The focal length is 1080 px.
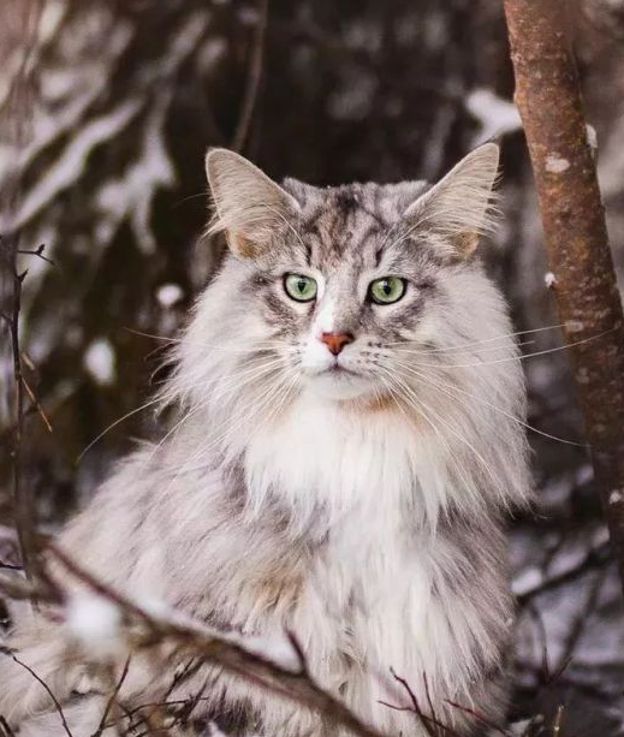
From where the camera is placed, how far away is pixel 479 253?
8.85 feet

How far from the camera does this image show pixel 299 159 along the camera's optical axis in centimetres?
386

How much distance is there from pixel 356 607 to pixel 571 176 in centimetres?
100

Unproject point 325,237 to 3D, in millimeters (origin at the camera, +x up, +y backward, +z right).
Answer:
(290, -2375, 29)

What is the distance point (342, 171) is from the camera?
12.9 ft

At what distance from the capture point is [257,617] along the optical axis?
86.3 inches

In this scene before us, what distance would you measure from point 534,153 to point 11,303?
1438 millimetres

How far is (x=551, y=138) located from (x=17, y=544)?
132 cm

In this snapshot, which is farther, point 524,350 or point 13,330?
point 524,350

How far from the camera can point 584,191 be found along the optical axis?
2249mm

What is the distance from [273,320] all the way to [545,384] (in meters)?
2.10

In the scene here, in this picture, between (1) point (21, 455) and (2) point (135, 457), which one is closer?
(1) point (21, 455)

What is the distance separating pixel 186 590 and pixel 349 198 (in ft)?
3.12

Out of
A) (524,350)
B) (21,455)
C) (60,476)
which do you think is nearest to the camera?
(21,455)

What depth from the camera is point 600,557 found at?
3.50 metres

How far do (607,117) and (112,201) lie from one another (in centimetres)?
202

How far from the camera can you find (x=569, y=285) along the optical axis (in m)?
2.30

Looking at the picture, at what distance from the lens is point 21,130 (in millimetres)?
3332

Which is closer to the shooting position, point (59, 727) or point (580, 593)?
point (59, 727)

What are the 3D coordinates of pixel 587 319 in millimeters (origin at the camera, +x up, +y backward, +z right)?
(106, -2300, 591)

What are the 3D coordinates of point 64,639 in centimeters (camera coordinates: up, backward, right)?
(-61, -245, -56)

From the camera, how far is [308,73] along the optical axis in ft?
12.7

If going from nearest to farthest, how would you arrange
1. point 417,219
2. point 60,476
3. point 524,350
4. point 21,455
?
point 21,455 → point 417,219 → point 60,476 → point 524,350
